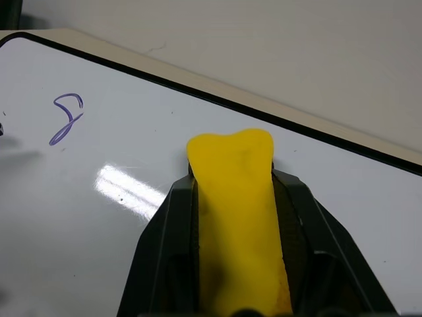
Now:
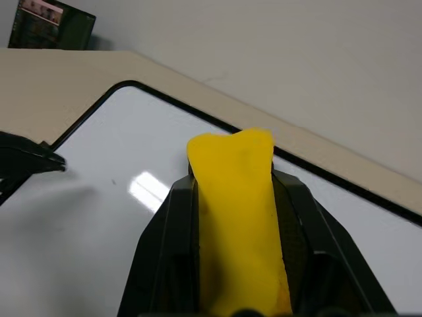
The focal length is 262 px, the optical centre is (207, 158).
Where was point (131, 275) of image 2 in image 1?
on the gripper
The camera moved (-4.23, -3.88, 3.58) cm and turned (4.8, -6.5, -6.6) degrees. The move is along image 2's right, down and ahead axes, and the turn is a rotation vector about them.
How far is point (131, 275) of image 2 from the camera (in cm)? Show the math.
Same point in image 1: it moves with the camera, so can't triangulate
Depth by eye ≈ 6.0 cm
